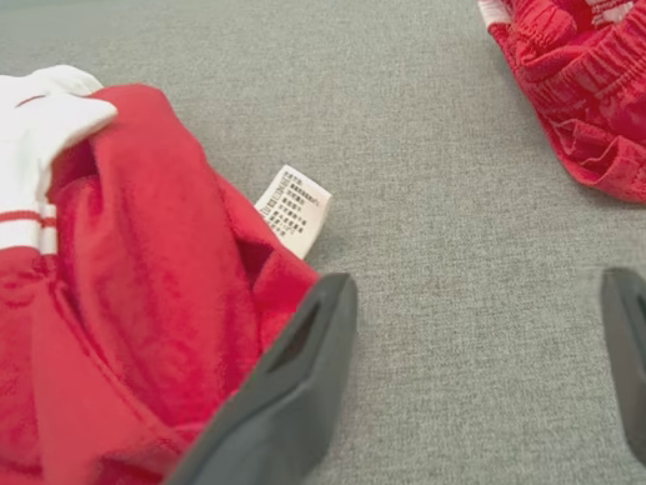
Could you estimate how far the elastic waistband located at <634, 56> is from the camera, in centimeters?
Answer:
Close to 18.3 centimeters.
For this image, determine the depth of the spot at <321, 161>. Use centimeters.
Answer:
About 25.7 centimeters.
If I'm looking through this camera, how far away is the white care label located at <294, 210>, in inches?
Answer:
About 8.4 inches.
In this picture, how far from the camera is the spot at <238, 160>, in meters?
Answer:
The camera is 0.269 meters from the spot at <238, 160>.
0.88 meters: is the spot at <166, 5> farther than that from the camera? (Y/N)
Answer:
N
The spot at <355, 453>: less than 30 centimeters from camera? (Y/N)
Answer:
Y
